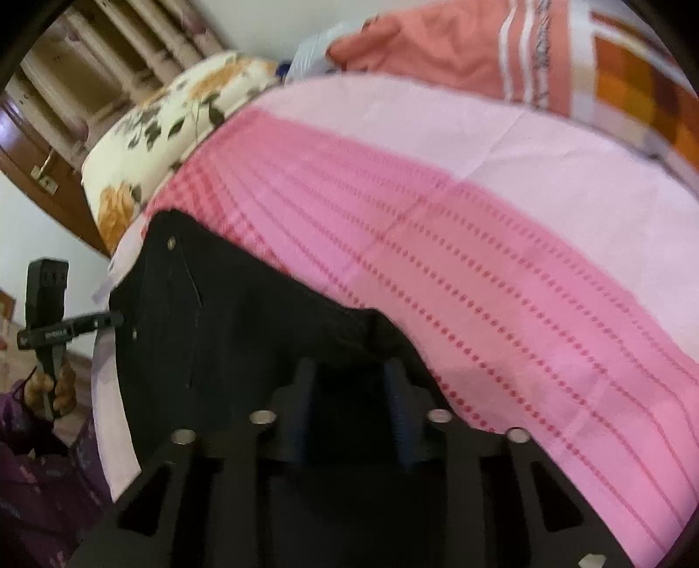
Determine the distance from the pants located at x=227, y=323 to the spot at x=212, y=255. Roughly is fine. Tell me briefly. The distance is about 7 cm.
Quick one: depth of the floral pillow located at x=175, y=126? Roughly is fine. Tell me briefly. I'd say 41 cm.
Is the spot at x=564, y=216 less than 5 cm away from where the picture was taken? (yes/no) no
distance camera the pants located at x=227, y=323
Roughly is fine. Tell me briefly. Depth: 15 cm.
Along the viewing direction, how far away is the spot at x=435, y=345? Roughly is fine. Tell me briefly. Looks like 13 cm.
